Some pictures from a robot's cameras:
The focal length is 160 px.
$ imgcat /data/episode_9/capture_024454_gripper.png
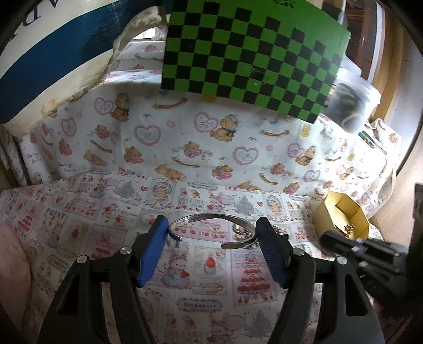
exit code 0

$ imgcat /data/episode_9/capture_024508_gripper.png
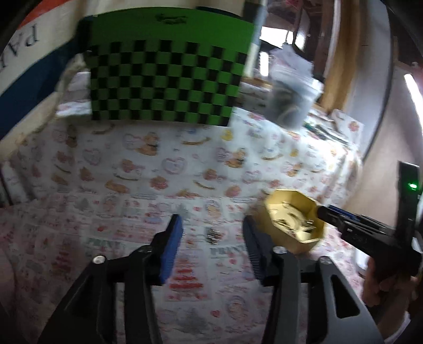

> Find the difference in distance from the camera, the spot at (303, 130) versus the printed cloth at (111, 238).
around 0.099 m
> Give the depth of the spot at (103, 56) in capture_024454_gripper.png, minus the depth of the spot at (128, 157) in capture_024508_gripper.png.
-0.099 m
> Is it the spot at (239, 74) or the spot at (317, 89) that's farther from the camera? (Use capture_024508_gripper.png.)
the spot at (317, 89)
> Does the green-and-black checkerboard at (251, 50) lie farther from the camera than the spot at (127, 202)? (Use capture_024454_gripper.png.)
no
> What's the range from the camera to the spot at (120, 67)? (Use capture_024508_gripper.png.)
around 0.118 m
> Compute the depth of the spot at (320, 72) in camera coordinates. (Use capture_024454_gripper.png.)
around 0.109 m
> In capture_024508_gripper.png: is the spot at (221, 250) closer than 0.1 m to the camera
no
